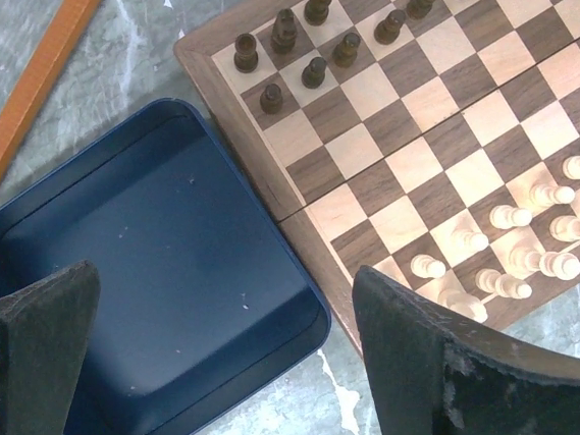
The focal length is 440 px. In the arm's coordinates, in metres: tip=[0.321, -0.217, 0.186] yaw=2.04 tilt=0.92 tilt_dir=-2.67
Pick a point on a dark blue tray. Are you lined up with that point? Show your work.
Dark blue tray: pixel (215, 315)
Going straight down, the gripper lands at: (236, 248)
Error right in the image ≈ -0.015 m
Error up in the image ≈ -0.050 m
Image right, in the arm's axes = (cos(yaw), sin(yaw)) = (cos(2.04), sin(2.04)) = (-0.452, 0.892)
Image up, in the arm's axes = (-sin(yaw), cos(yaw)) = (-0.892, -0.452)
Move = error right · image right + error up · image up = -0.015 · (-0.452, 0.892) + (-0.050) · (-0.892, -0.452) = (0.051, 0.009) m
Goal = tip + move = (0.321, -0.217) + (0.051, 0.009) = (0.372, -0.208) m
Distance to move = √(0.051² + 0.009²) = 0.052 m
Lined up (within 0.02 m)? 0.052 ≥ 0.02, so no
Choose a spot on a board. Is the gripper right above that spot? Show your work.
Board: pixel (449, 122)
Going straight down, the gripper lands at: (236, 248)
Error right in the image ≈ 0.145 m
Error up in the image ≈ 0.088 m
Image right, in the arm's axes = (cos(yaw), sin(yaw)) = (cos(2.04), sin(2.04)) = (-0.452, 0.892)
Image up, in the arm's axes = (-sin(yaw), cos(yaw)) = (-0.892, -0.452)
Move = error right · image right + error up · image up = 0.145 · (-0.452, 0.892) + 0.088 · (-0.892, -0.452) = (-0.144, 0.090) m
Goal = tip + move = (0.321, -0.217) + (-0.144, 0.090) = (0.177, -0.127) m
Distance to move = √((-0.144)² + 0.090²) = 0.170 m
Lined up (within 0.02 m)? 0.170 ≥ 0.02, so no
